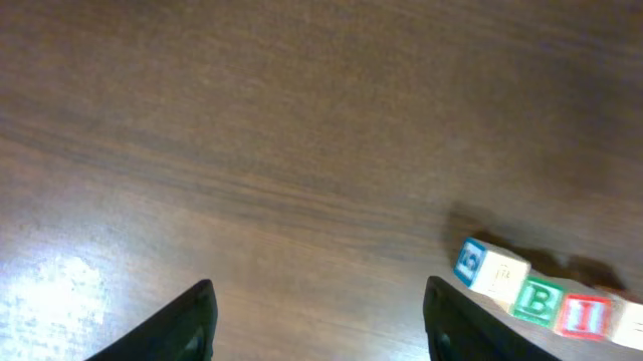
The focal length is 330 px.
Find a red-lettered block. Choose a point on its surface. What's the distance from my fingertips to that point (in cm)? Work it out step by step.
Where the fingertips would meet: pixel (320, 296), depth ≈ 9.5 cm
Red-lettered block: pixel (584, 317), depth ≈ 21.4 cm
Ahead = object depth - fingertip depth = 21.4 - 9.5 = 11.9 cm
Right of the fingertips ≈ 17.4 cm
Down from the fingertips ≈ 5.7 cm
Straight-line distance = √(ahead² + right² + down²) = √(11.9² + 17.4² + 5.7²) = 21.8 cm
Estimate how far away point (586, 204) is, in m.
0.24
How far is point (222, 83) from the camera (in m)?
0.23
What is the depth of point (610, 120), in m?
0.23
